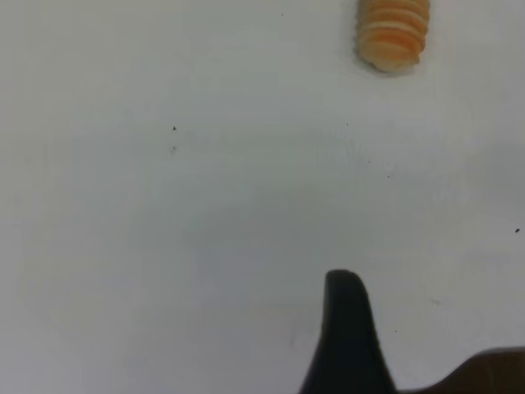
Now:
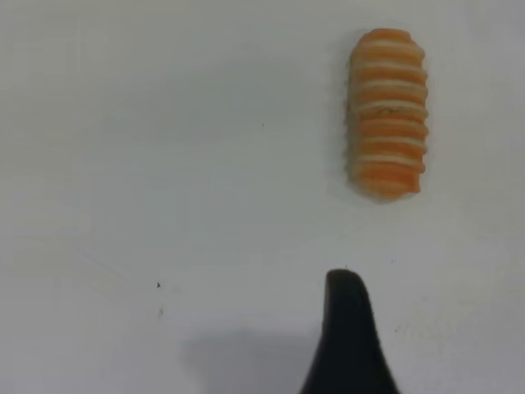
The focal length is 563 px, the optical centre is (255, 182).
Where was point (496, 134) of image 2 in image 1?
[493, 30]
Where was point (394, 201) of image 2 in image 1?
[397, 77]
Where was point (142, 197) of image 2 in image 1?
[168, 62]
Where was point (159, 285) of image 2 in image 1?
[175, 129]
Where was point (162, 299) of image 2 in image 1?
[178, 140]
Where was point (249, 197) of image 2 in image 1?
[265, 67]
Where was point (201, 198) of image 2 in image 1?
[221, 66]
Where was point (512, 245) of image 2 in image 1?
[505, 115]
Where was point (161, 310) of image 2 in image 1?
[175, 149]
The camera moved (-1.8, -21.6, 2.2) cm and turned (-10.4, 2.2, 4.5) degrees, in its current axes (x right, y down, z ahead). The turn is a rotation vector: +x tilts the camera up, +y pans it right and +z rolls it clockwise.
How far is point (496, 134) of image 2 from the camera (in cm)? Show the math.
Same point in image 1: (493, 30)
Lens distortion: small
Without the rotation = (493, 30) rotated by (10.4, -2.2, -4.5) degrees = (467, -102)
Parallax in y = -102 − 134 = -236 px
Pixels from centre = -102 − 182 = -284 px
Depth = (focal length × move down − pixels from centre × move ahead) ÷ parallax = (563 × (-21.6) − (-284) × 2.2) ÷ (-236) = (-12160.8 − (-624.8)) ÷ (-236) = -11536 ÷ (-236) = 48.9 cm
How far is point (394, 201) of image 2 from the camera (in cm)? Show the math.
Same point in image 1: (397, 77)
Lens distortion: small
Without the rotation = (397, 77) rotated by (10.4, -2.2, -4.5) degrees = (368, -43)
Parallax in y = -43 − 201 = -244 px
Pixels from centre = -43 − 182 = -225 px
Depth = (focal length × move down − pixels from centre × move ahead) ÷ parallax = (563 × (-21.6) − (-225) × 2.2) ÷ (-244) = (-12160.8 − (-495)) ÷ (-244) = -11665.8 ÷ (-244) = 47.8 cm
